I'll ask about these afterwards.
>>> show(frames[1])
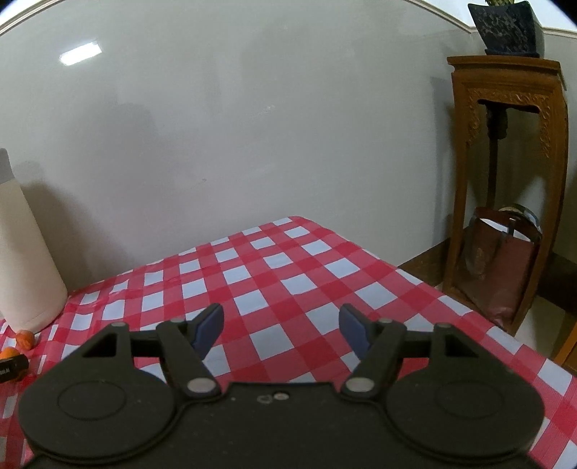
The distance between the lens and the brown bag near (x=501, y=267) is fifty centimetres.
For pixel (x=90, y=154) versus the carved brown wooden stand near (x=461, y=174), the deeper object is the carved brown wooden stand near (x=461, y=174).
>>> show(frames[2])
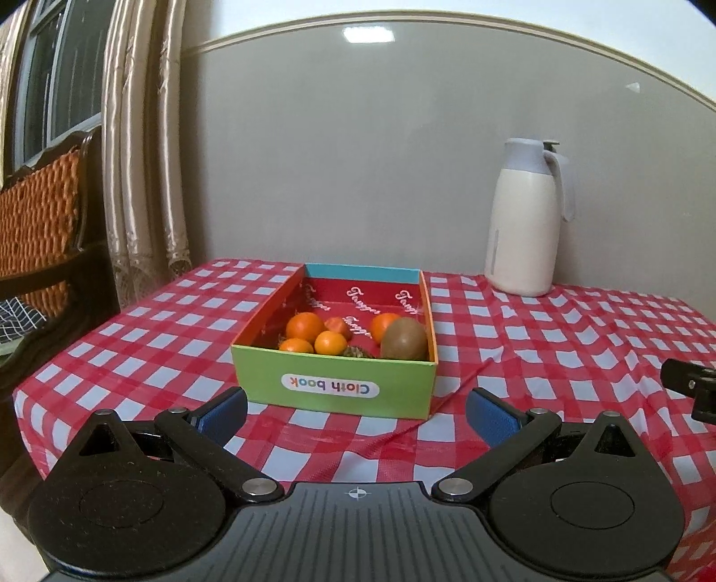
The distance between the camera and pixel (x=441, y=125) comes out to fifty-seven centimetres.
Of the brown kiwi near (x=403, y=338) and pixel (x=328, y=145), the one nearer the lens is the brown kiwi near (x=403, y=338).
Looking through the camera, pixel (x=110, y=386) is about twenty-eight centimetres away.
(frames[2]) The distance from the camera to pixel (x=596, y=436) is seven centimetres.
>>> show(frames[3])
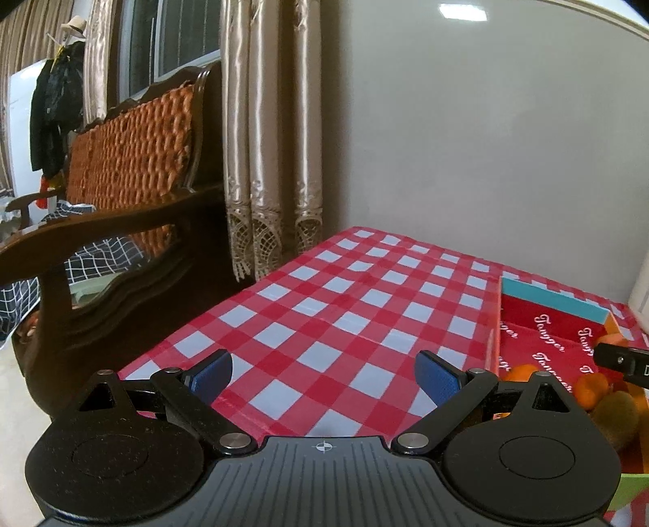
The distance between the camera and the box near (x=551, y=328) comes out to thirty centimetres.
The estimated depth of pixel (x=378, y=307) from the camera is thirty-six centimetres.
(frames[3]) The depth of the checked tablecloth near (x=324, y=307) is thirty-six centimetres.
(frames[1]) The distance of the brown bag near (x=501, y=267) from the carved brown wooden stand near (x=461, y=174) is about twenty-six centimetres.
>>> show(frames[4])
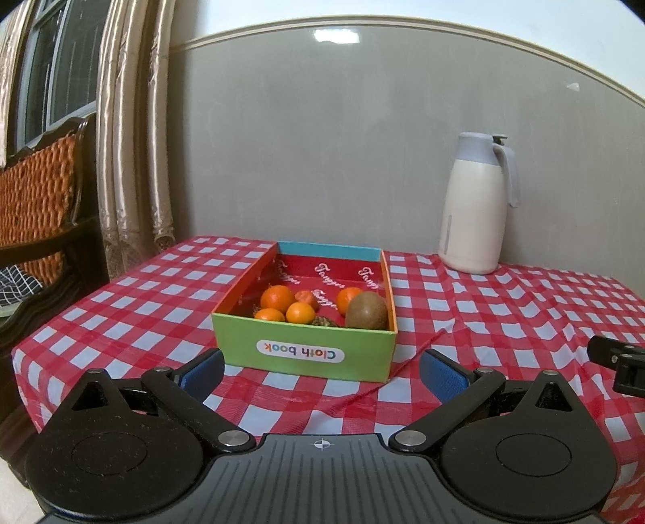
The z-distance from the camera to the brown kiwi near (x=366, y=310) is thirty-one centimetres.
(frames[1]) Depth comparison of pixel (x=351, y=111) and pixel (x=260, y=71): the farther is pixel (x=351, y=111).
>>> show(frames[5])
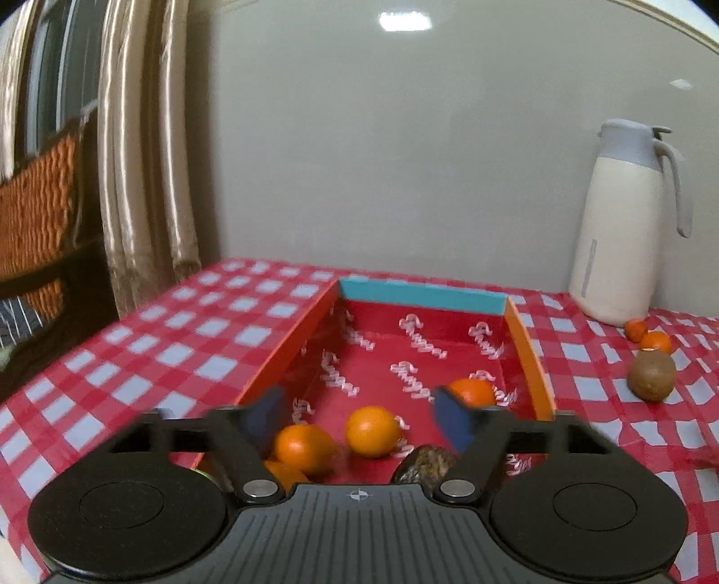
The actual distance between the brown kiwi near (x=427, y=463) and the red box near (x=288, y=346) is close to twelve centimetres.
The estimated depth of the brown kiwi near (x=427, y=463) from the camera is sixteen centimetres.
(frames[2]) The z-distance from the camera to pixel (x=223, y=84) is sixty centimetres.
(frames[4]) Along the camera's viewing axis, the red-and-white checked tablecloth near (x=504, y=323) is thirty-six centimetres out.
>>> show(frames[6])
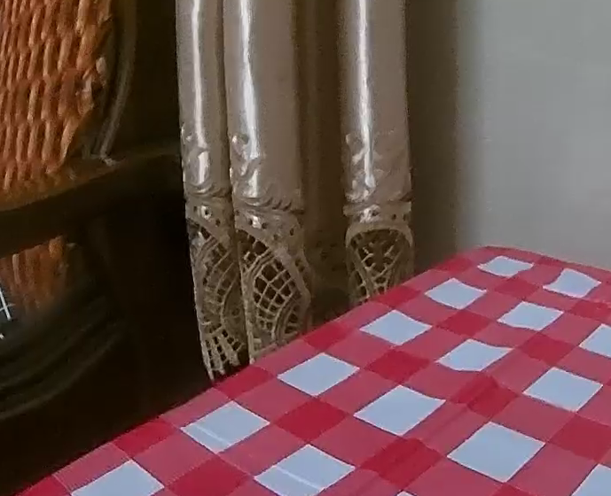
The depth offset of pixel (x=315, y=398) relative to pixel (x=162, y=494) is six centimetres.
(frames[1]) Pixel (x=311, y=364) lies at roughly nineteen centimetres from the camera.
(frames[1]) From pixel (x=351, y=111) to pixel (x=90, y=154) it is fifty centimetres.
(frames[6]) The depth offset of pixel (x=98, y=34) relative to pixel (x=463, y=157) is ten centimetres.
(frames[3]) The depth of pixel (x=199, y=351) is twenty-eight centimetres.
